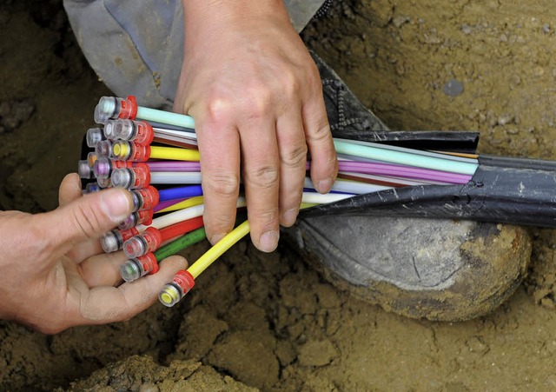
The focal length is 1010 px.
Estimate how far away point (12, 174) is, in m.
0.71
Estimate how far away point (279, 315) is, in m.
0.67
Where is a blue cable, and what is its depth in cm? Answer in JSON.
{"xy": [180, 192], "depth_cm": 57.1}
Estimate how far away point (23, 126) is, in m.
0.73
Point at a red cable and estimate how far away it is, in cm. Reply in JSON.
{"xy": [181, 229], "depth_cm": 57.7}
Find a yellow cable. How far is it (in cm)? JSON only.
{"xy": [224, 247], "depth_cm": 56.3}
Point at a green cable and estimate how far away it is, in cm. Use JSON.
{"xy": [405, 158], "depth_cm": 58.2}
